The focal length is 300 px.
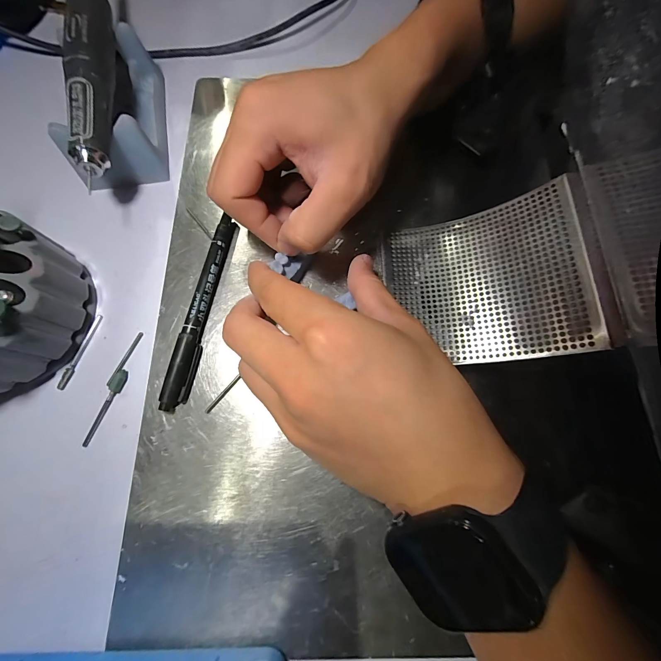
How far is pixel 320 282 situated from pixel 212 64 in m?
0.230

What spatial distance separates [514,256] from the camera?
18.0cm

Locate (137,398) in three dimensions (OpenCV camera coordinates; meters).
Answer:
(-0.119, 0.042, 0.187)

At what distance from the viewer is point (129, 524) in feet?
0.551

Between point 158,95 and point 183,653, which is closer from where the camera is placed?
point 183,653

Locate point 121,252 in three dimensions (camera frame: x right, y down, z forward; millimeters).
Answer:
(-147, -55, 213)

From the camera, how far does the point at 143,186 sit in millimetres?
229

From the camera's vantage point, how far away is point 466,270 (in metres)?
0.193

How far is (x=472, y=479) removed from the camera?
0.110 metres

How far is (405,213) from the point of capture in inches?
8.96

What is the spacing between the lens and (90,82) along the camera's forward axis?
0.188 metres

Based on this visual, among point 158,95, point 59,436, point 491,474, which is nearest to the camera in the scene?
point 491,474

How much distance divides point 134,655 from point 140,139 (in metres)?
0.295

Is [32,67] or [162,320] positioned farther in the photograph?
[32,67]

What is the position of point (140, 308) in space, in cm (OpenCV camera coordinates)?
(-12.7, -1.5, 20.3)

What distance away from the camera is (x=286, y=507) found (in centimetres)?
17.2

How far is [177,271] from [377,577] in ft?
0.733

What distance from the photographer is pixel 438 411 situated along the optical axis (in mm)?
114

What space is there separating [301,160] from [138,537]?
0.221m

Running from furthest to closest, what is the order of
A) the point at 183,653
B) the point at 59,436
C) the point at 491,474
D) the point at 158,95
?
the point at 158,95 > the point at 59,436 > the point at 183,653 > the point at 491,474

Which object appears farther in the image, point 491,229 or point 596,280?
point 491,229

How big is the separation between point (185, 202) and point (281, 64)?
16.9 cm

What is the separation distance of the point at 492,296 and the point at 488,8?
177 mm
